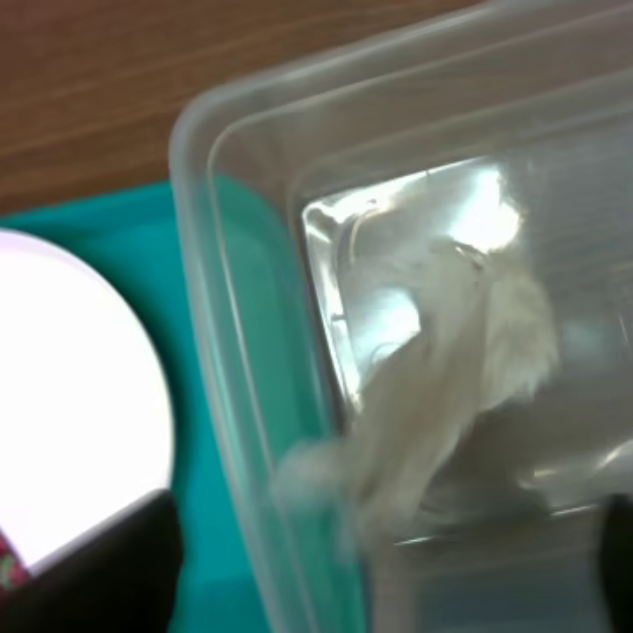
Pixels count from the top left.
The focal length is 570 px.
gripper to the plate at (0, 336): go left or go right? left
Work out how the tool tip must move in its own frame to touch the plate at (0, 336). Left: 0.186 meters, then down: 0.051 meters, then forward: 0.168 meters
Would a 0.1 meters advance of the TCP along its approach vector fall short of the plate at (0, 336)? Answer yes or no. Yes
